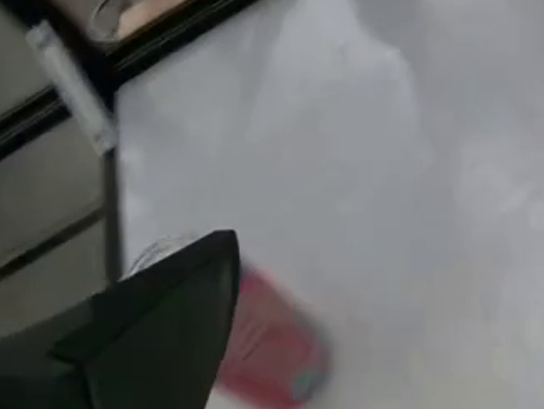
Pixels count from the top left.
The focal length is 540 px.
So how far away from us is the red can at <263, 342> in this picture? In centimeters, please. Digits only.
29.3
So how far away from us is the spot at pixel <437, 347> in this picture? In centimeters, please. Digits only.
31.7
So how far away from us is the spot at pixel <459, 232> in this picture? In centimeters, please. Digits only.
34.9
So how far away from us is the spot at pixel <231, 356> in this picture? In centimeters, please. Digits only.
28.2
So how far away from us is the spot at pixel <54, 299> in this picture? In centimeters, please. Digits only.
53.2
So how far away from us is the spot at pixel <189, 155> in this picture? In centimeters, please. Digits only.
55.2
